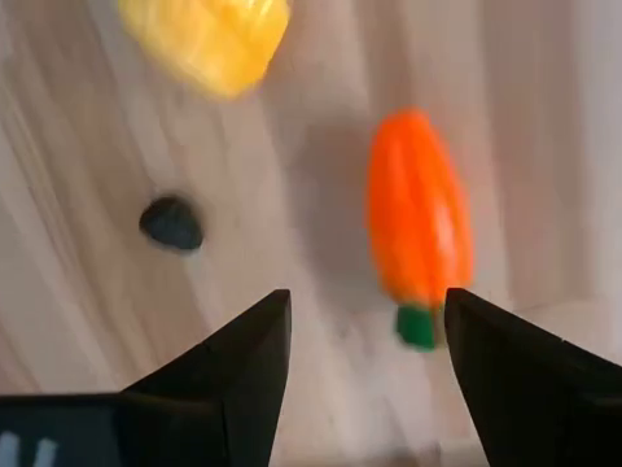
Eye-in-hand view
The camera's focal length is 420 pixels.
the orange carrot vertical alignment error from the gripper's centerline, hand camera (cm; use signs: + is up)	+0.7
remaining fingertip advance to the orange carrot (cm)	4.4
